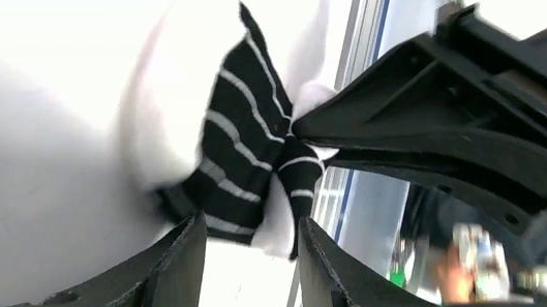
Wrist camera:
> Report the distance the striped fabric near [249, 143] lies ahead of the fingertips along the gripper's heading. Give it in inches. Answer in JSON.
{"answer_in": 1.8}
